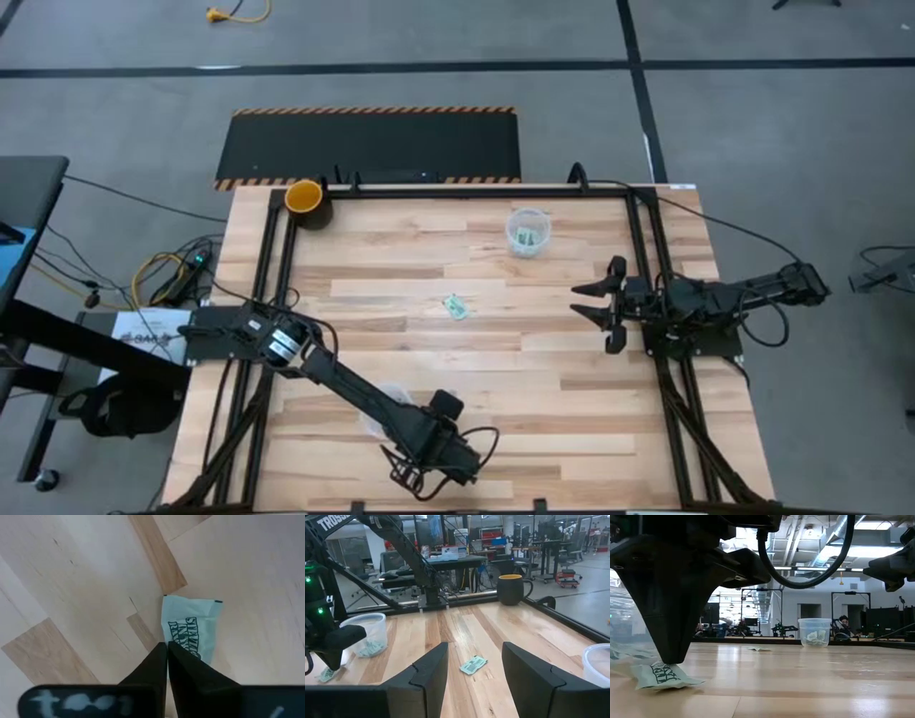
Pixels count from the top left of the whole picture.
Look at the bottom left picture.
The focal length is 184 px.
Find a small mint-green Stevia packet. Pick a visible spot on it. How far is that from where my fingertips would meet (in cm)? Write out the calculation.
Where the fingertips would meet: pixel (169, 650), depth: about 11.0 cm
Small mint-green Stevia packet: pixel (191, 630), depth: about 10.6 cm
Forward = object depth - fingertip depth = 10.6 - 11.0 = -0.4 cm
Right of the fingertips: about 1.3 cm
Down from the fingertips: about -1.2 cm
Total distance = sqrt(forward^2 + right^2 + down^2) = sqrt((-0.4)^2 + 1.3^2 + (-1.2)^2) = 1.8 cm
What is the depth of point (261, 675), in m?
0.12
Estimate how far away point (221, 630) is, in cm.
11.0
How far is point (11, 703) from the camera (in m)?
0.14
